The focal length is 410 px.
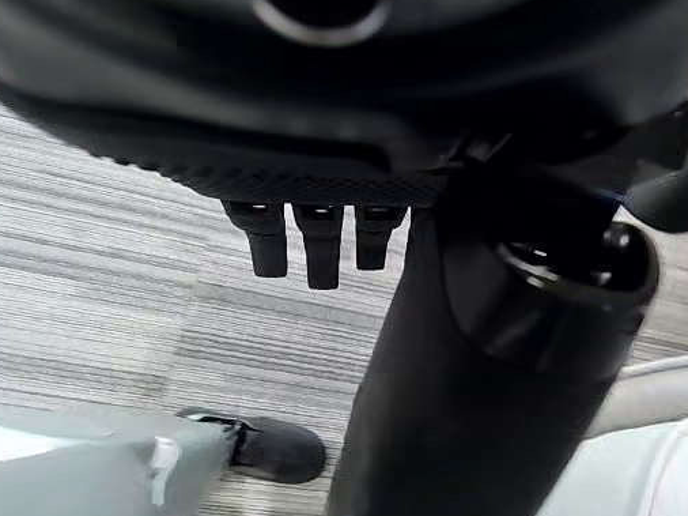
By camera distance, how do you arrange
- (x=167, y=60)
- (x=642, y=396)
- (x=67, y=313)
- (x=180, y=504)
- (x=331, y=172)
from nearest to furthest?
(x=167, y=60), (x=331, y=172), (x=180, y=504), (x=642, y=396), (x=67, y=313)

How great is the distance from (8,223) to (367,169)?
661 mm

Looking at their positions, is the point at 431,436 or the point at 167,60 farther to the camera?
the point at 431,436

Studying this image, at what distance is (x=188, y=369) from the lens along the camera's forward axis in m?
0.534

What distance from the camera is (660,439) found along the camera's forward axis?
30.3 centimetres

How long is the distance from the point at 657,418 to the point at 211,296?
509mm

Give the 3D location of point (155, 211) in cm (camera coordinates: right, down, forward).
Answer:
(-25.9, -6.3, 59.5)

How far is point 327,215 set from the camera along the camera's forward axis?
0.115 m

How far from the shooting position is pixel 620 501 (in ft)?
0.982

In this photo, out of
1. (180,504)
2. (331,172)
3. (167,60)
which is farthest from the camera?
(180,504)

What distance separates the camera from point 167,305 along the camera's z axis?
1.828ft

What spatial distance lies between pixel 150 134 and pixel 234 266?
0.534m

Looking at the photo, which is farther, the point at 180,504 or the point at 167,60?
the point at 180,504

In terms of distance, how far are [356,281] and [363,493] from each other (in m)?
0.499

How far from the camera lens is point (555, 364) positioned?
64 mm

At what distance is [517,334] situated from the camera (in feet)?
0.207

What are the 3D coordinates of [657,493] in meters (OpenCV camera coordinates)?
(0.226, 0.169, 0.275)

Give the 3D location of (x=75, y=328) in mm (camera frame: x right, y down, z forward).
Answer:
(-335, 89, 537)

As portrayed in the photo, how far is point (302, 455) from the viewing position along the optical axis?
506 mm

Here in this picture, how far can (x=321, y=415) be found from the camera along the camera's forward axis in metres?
0.533

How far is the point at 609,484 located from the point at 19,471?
0.393 meters

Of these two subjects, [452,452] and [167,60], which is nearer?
[167,60]

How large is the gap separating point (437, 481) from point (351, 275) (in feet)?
1.697
